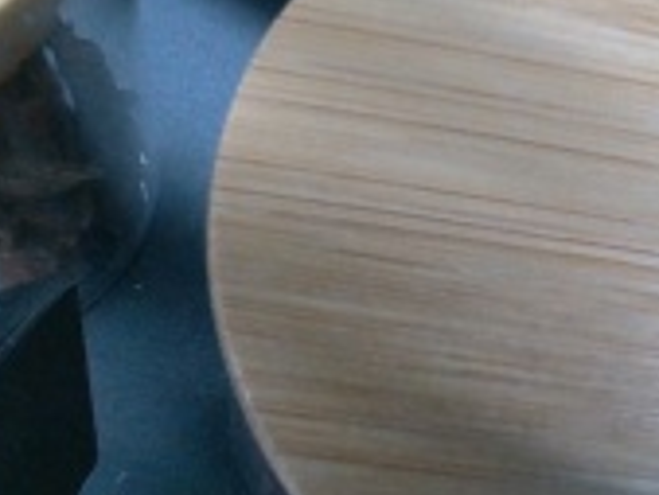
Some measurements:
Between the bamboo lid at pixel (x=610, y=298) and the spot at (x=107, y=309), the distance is 3.9 in.
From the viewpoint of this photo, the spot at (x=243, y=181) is 2.5 in away.
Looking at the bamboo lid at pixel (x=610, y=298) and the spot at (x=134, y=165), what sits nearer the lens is the bamboo lid at pixel (x=610, y=298).
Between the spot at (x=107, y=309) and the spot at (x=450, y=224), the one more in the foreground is the spot at (x=450, y=224).
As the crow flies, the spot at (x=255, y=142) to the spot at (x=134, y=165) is 2.6 in.
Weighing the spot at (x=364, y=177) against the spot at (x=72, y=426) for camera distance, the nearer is the spot at (x=364, y=177).
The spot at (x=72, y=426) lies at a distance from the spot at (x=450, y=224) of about 1.8 in.
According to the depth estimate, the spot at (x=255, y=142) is 2.6 in from the camera.
